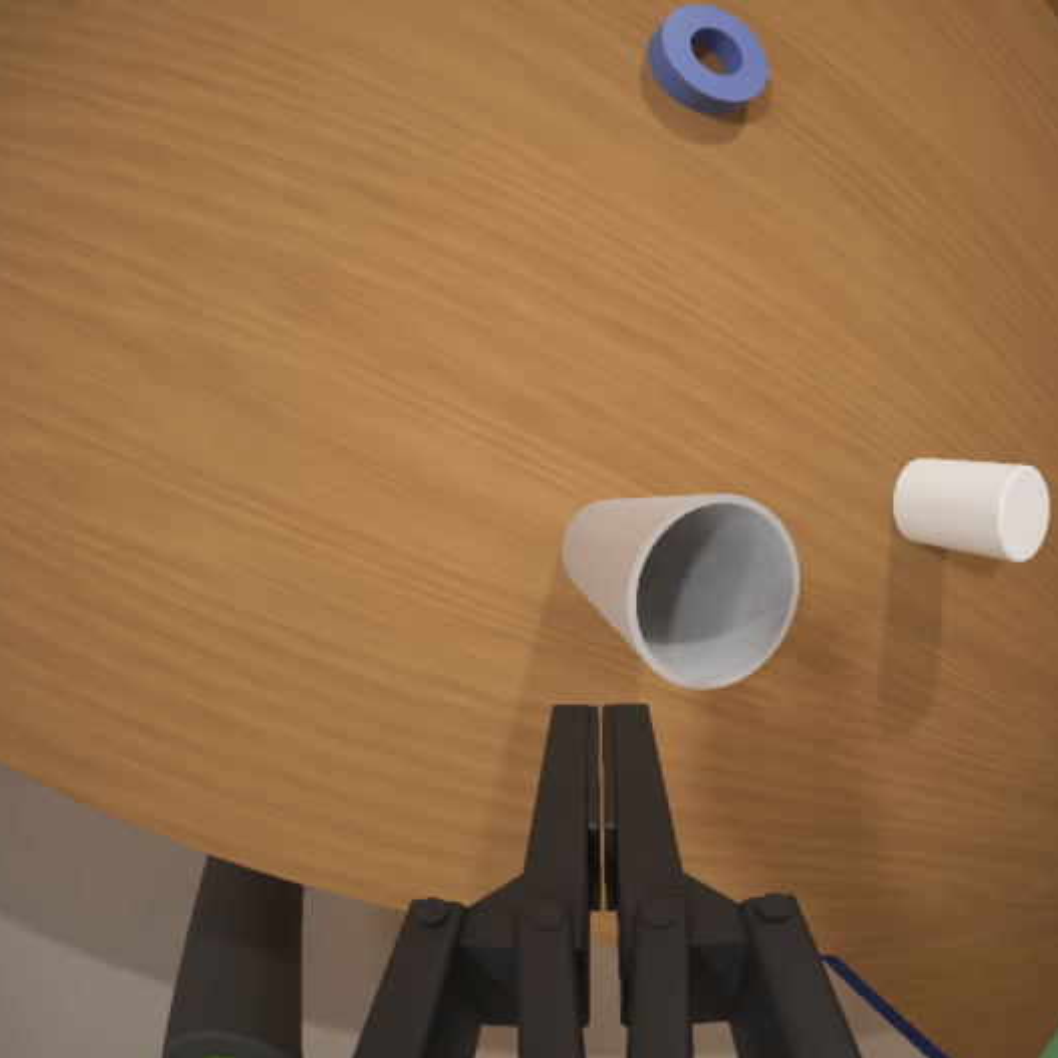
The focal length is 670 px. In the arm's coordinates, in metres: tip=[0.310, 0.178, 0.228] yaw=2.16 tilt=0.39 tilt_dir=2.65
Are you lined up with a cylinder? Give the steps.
Cylinder: pixel (972, 506)
Spot straight below the gripper: (464, 581)
Offset right in the image ≈ 0.256 m
Offset up in the image ≈ 0.031 m
Image right, in the arm's axes = (cos(yaw), sin(yaw)) = (cos(2.16), sin(2.16)) = (-0.556, 0.831)
Image up, in the arm's axes = (-sin(yaw), cos(yaw)) = (-0.831, -0.556)
Move = offset right * image right + offset up * image up = 0.256 * (-0.556, 0.831) + 0.031 * (-0.831, -0.556) = (-0.168, 0.195) m
New position = tip + move = (0.310, 0.178) + (-0.168, 0.195) = (0.142, 0.373) m
Length of the move = sqrt((-0.168)^2 + 0.195^2) = 0.257 m
Lined up (within 0.02 m)? 0.257 >= 0.02, so no
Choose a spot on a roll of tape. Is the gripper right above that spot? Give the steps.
Roll of tape: pixel (691, 77)
Spot straight below the gripper: (464, 581)
Offset right in the image ≈ 0.110 m
Offset up in the image ≈ 0.254 m
Image right, in the arm's axes = (cos(yaw), sin(yaw)) = (cos(2.16), sin(2.16)) = (-0.556, 0.831)
Image up, in the arm's axes = (-sin(yaw), cos(yaw)) = (-0.831, -0.556)
Move = offset right * image right + offset up * image up = 0.110 * (-0.556, 0.831) + 0.254 * (-0.831, -0.556) = (-0.272, -0.050) m
New position = tip + move = (0.310, 0.178) + (-0.272, -0.050) = (0.038, 0.128) m
Length of the move = sqrt((-0.272)^2 + (-0.050)^2) = 0.277 m
Lined up (within 0.02 m)? 0.277 >= 0.02, so no
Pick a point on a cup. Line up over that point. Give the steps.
Cup: pixel (689, 581)
Spot straight below the gripper: (464, 581)
Offset right in the image ≈ 0.093 m
Offset up in the image ≈ 0.000 m
Image right, in the arm's axes = (cos(yaw), sin(yaw)) = (cos(2.16), sin(2.16)) = (-0.556, 0.831)
Image up, in the arm's axes = (-sin(yaw), cos(yaw)) = (-0.831, -0.556)
Move = offset right * image right + offset up * image up = 0.093 * (-0.556, 0.831) + 0.000 * (-0.831, -0.556) = (-0.052, 0.077) m
New position = tip + move = (0.310, 0.178) + (-0.052, 0.077) = (0.258, 0.255) m
Length of the move = sqrt((-0.052)^2 + 0.077^2) = 0.093 m
Lined up already (within 0.02 m)? 0.093 >= 0.02, so no
